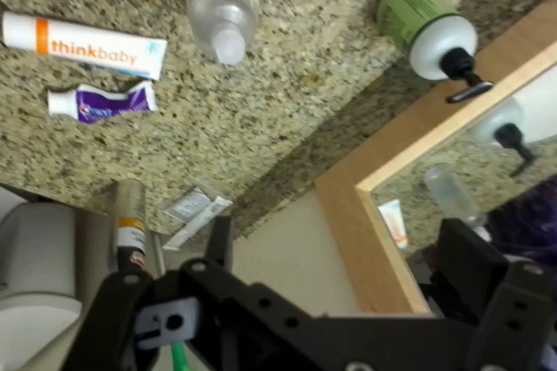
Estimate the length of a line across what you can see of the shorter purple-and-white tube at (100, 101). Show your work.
Physical span ≈ 12.8 cm
Edge pixels: (48, 110), (154, 93)
Span in pixels = √((154 - 48)² + (110 - 93)²) = 107 px
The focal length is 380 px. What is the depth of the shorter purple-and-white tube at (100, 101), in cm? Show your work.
Depth = focal length · physical span / span in pixels = 380 · 12.8 / 107 = 45.5 cm
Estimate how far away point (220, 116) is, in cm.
55.4
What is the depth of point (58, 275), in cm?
108.8
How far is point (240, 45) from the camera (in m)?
0.304
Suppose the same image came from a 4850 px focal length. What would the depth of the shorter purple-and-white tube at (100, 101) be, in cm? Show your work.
Depth = focal length · physical span / span in pixels = 4850 · 12.8 / 107 = 580.2 cm
